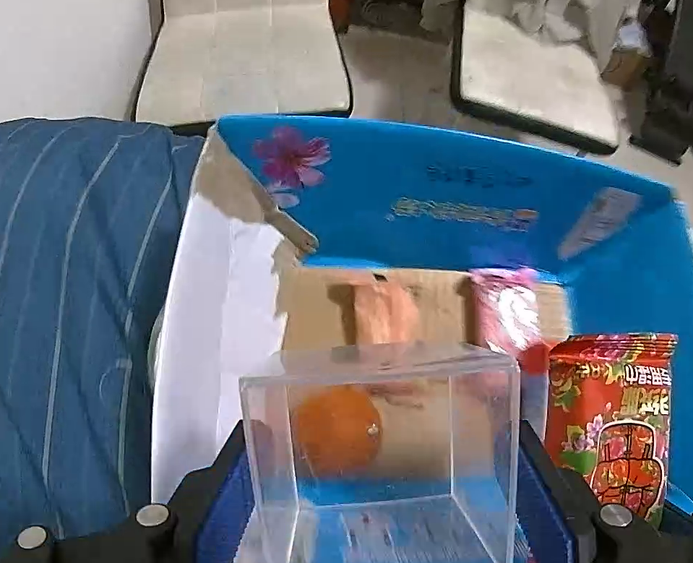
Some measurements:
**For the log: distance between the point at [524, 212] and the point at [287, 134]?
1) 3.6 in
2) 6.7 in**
2)

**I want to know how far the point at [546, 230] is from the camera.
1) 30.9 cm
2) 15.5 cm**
1)

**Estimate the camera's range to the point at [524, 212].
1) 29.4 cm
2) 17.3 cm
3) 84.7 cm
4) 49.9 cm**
1)

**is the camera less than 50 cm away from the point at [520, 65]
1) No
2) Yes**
1)

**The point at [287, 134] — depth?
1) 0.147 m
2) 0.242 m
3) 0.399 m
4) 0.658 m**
2)

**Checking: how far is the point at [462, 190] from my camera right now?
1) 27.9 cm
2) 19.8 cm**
1)

